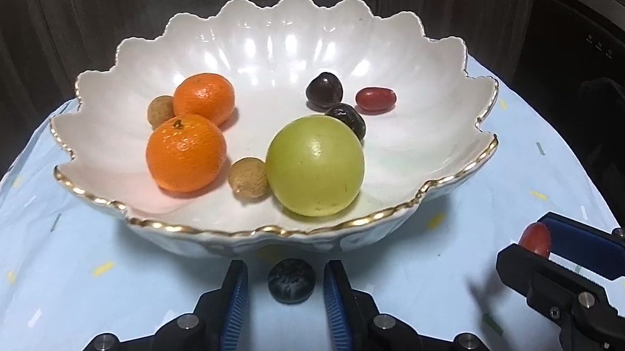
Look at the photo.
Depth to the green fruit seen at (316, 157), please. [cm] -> ~12.1 centimeters
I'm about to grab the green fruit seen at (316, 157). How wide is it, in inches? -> ~1.8 inches
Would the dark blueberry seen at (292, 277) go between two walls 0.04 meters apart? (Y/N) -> Y
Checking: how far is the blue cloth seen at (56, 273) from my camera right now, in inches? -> ~5.2 inches
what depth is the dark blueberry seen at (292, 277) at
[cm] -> ~12.3 centimeters
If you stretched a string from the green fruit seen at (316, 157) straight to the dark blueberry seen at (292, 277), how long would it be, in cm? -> ~5.3 centimeters
